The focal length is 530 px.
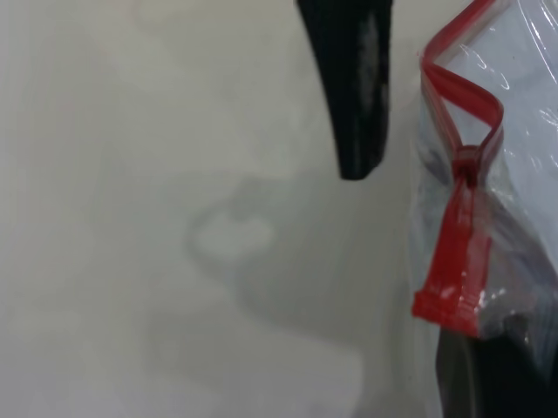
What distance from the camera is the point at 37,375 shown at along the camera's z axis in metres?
0.261

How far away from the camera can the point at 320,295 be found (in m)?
0.270

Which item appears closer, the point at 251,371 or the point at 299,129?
the point at 251,371

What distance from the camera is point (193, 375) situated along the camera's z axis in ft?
0.834

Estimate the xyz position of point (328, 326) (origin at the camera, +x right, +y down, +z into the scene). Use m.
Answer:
(0.021, 0.055, 0.262)

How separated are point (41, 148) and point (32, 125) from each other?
0.070 feet

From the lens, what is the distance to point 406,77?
0.340 meters

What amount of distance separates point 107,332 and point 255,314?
0.074 m

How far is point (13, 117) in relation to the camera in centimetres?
35.0

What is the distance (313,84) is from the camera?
345 millimetres

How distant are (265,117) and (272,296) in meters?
0.120

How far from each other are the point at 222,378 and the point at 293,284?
0.058 meters

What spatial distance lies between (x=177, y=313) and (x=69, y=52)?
0.713ft

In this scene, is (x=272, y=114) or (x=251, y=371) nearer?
(x=251, y=371)

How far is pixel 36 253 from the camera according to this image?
0.975 ft

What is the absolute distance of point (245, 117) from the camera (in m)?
0.335

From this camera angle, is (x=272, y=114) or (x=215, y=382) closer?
(x=215, y=382)

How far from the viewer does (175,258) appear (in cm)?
28.8

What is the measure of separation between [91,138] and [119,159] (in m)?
0.026

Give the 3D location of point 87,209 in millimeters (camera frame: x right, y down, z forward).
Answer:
(-113, -3, 309)

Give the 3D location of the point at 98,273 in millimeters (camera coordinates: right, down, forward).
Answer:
(-99, 31, 287)
